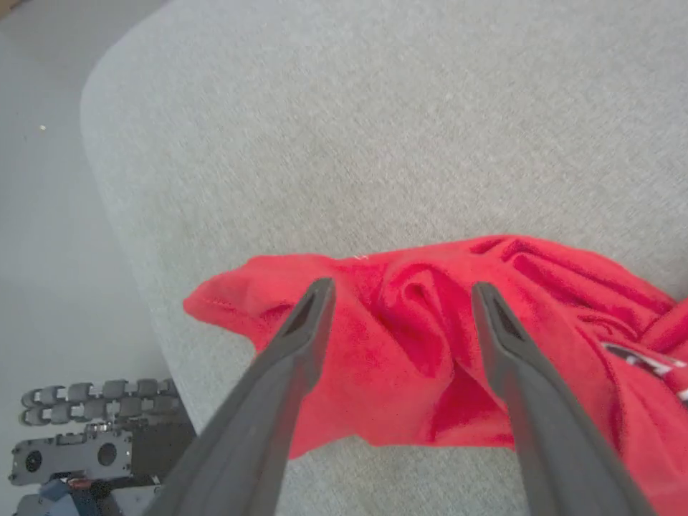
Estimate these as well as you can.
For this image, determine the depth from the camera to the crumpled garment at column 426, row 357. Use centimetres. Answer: ~12.7 centimetres
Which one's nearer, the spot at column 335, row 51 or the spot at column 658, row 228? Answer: The spot at column 658, row 228
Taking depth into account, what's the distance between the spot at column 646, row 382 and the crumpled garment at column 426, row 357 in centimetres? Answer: ~7.5 centimetres
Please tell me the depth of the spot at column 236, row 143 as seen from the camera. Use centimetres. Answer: ~26.0 centimetres
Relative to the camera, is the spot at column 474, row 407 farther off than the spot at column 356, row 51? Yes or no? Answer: No
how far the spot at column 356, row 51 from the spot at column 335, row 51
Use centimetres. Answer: ~1.7 centimetres
